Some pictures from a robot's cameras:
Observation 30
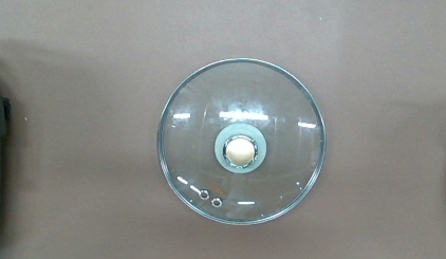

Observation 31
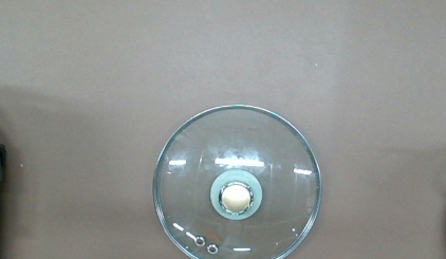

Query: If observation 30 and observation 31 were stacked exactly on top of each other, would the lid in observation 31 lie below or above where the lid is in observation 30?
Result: below
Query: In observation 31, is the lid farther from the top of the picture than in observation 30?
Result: yes
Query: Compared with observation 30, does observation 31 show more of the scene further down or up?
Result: up
